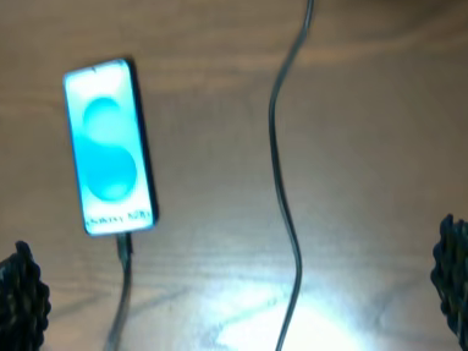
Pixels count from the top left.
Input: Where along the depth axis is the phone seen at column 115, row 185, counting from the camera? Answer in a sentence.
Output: From the viewpoint of this photo, the phone seen at column 115, row 185 is 369 mm away.
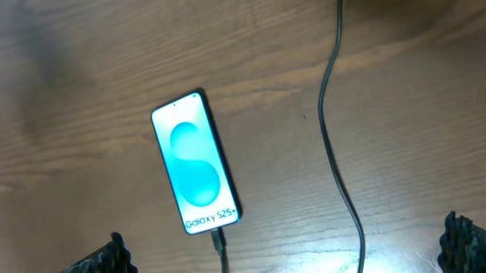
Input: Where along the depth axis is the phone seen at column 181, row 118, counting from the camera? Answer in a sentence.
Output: From the viewpoint of this photo, the phone seen at column 181, row 118 is 368 mm away.
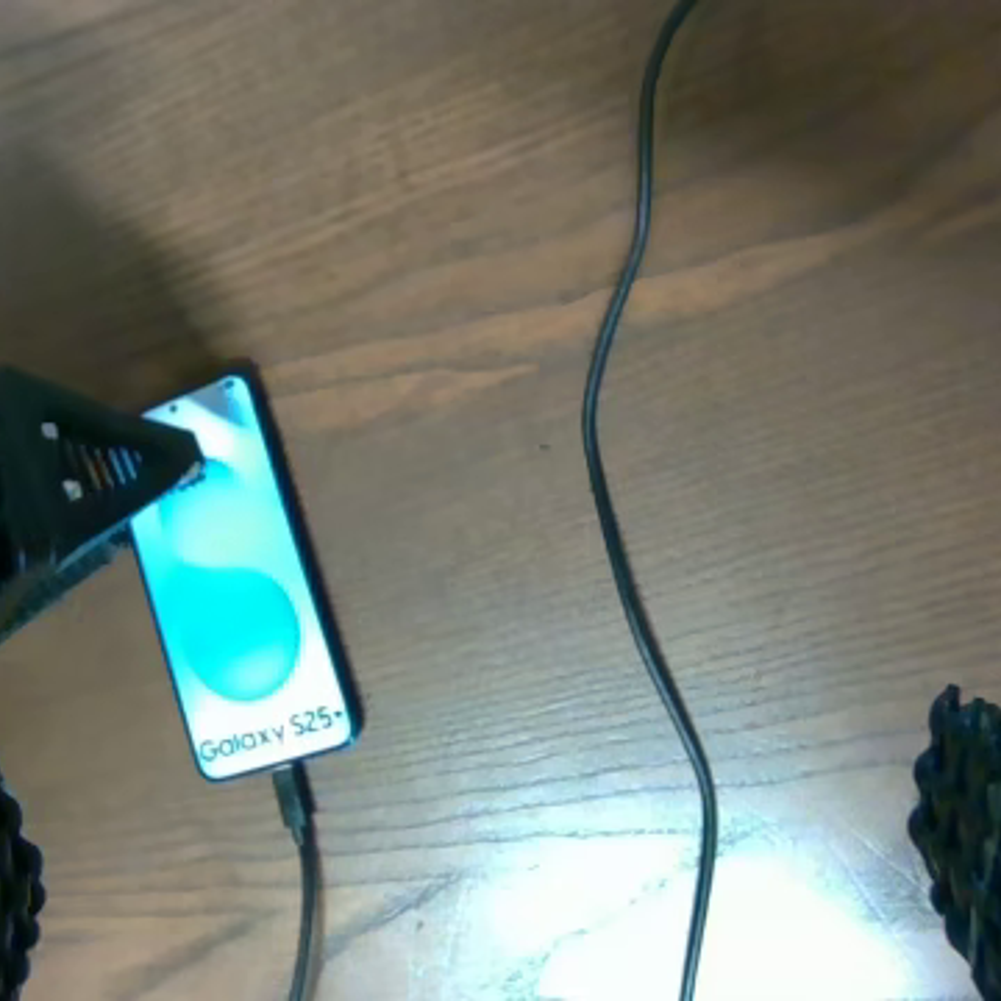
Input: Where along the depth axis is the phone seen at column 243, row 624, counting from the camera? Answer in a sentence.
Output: From the viewpoint of this photo, the phone seen at column 243, row 624 is 365 mm away.
